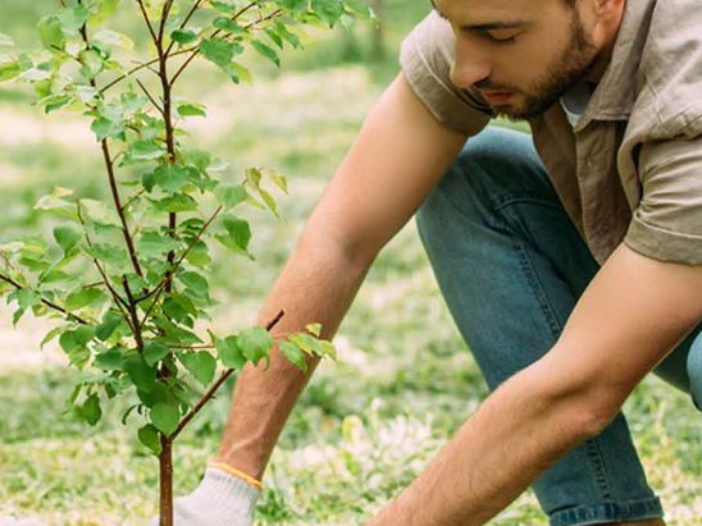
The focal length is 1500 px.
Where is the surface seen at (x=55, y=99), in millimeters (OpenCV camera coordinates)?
(-461, -256, 2306)

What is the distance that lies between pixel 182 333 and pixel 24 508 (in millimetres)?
1100

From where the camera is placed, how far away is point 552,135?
277cm

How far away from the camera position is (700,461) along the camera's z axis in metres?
3.76

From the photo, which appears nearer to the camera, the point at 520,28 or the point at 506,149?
the point at 520,28

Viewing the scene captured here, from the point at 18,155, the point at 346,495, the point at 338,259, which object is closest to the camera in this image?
the point at 338,259

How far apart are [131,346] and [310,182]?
4.19 m

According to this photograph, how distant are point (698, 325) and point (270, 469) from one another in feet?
3.95

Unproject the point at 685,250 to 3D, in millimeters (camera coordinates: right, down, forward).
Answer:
(510, -21, 2372)

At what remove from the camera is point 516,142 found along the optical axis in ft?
9.90

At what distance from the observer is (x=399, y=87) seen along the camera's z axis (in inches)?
115

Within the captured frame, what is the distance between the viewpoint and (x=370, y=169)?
2.93m

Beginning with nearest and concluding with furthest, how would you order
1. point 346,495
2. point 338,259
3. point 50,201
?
point 50,201
point 338,259
point 346,495

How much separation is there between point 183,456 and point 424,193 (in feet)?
3.74

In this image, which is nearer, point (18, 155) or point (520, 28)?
point (520, 28)

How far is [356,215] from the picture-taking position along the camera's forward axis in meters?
2.91

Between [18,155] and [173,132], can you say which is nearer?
[173,132]

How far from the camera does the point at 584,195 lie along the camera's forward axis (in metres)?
2.70

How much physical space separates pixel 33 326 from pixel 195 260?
2477mm

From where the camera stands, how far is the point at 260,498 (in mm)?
3471

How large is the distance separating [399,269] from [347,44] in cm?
490

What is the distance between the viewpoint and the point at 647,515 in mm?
2930

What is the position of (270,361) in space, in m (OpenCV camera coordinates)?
(-0.15, 0.19, 2.89)
